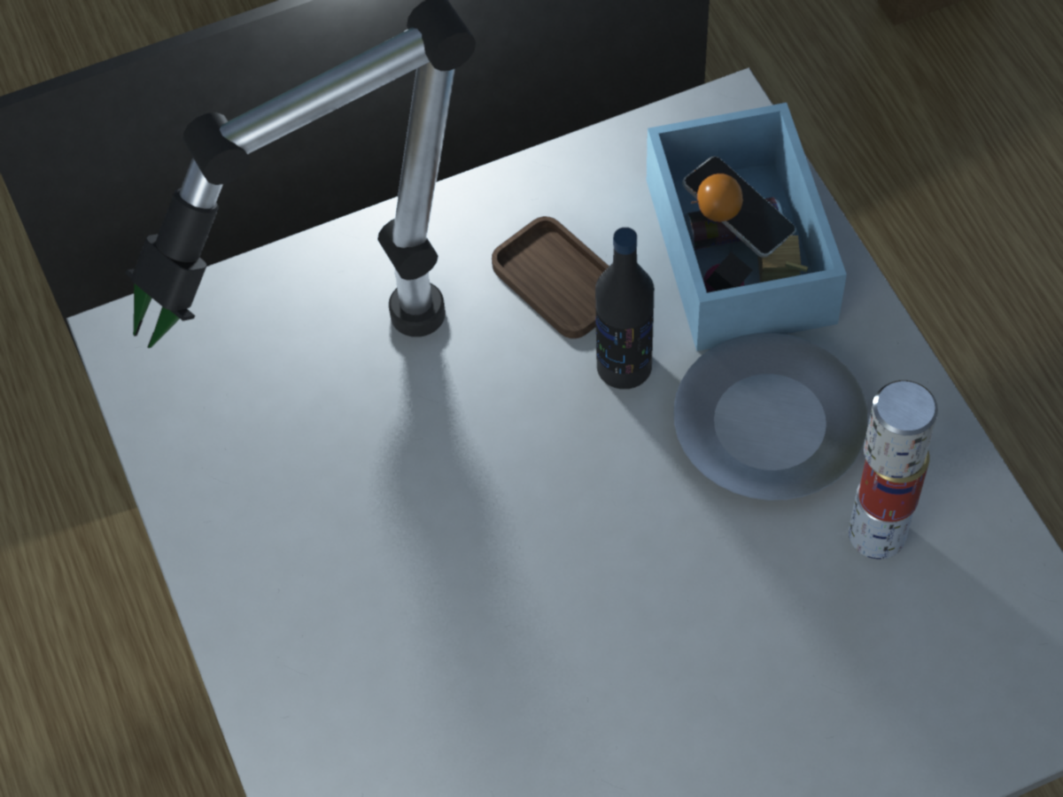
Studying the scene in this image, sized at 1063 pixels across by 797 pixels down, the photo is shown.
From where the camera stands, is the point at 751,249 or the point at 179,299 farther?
the point at 751,249

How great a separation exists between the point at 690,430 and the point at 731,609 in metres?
0.26

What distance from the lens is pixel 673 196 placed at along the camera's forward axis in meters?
2.72

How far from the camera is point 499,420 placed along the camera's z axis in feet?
8.81

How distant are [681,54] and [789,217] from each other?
446 millimetres

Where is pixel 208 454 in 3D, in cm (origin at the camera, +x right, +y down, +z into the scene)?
(-43.3, 7.5, 267.5)

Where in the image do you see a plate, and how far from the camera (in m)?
[771,416], 2.670 m

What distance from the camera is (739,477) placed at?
261.4 centimetres

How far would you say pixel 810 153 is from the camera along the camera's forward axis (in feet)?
12.87

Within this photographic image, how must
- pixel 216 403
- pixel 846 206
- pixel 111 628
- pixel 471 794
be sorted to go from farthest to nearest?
pixel 846 206
pixel 111 628
pixel 216 403
pixel 471 794

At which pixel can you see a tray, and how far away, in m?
(552, 274), 2.802 m

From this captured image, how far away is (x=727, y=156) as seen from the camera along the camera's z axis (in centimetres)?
285.5

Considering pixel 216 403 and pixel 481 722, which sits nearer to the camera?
pixel 481 722

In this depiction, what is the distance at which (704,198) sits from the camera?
8.861 feet

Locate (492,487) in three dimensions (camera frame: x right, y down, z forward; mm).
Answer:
(-51, 118, 2634)

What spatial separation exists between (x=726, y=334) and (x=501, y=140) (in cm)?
62.1

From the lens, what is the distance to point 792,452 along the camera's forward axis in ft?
8.66

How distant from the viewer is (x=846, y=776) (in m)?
2.41

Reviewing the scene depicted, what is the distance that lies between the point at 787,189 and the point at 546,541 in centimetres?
64.5
